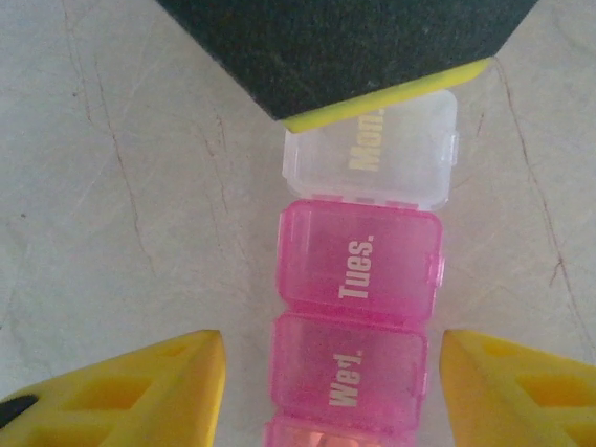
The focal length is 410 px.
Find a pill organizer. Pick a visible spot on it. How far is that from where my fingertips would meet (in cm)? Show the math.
Where the fingertips would meet: pixel (332, 352), depth: about 9.3 cm
Pill organizer: pixel (363, 263), depth: about 10.0 cm
Ahead = object depth - fingertip depth = 10.0 - 9.3 = 0.7 cm
Right of the fingertips: about 0.8 cm
Down from the fingertips: about -1.9 cm
Distance = sqrt(ahead^2 + right^2 + down^2) = sqrt(0.7^2 + 0.8^2 + (-1.9)^2) = 2.2 cm
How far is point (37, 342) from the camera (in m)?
0.143
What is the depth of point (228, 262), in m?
0.130
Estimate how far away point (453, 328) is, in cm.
12.0
